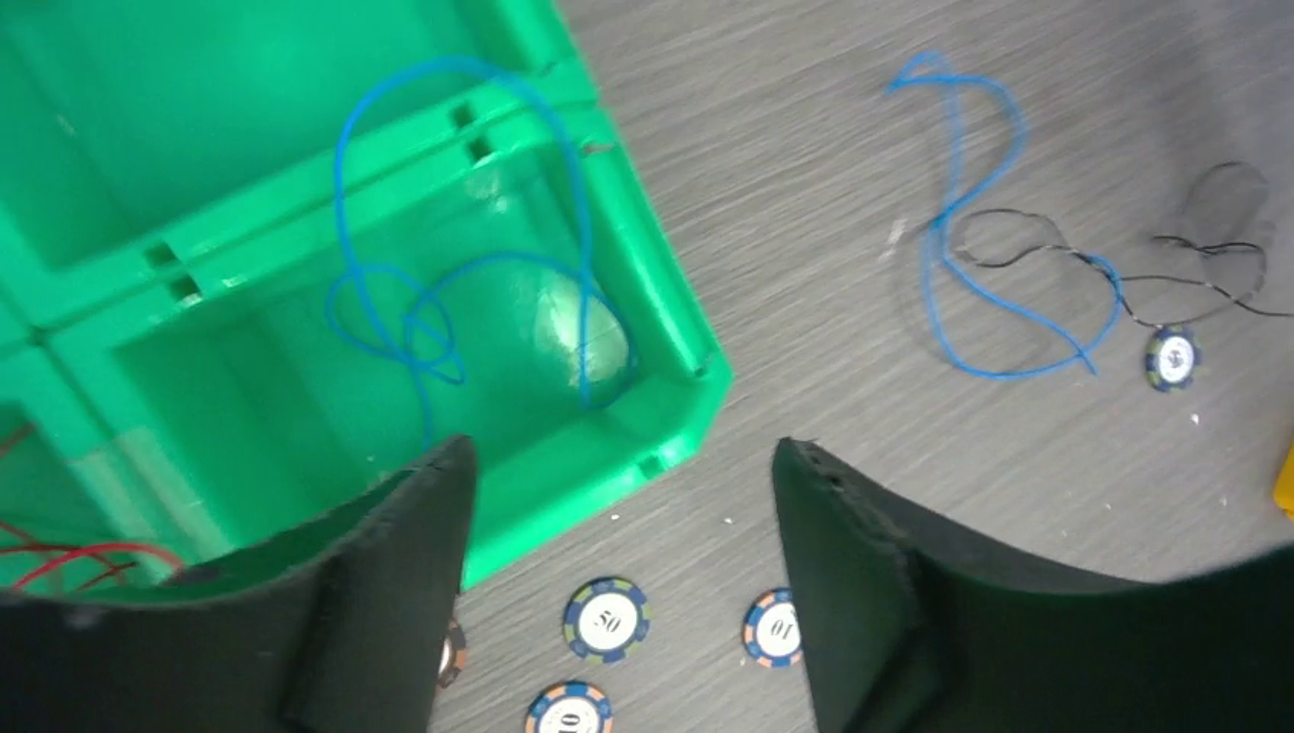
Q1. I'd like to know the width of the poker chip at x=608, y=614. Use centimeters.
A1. 4.0 centimeters

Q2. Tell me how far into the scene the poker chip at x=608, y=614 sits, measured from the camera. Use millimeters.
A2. 300 millimeters

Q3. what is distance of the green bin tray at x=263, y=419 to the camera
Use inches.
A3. 9.8 inches

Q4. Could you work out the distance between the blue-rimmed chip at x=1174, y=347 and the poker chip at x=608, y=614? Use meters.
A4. 0.359 meters

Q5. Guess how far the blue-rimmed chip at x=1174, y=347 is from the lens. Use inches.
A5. 15.0 inches

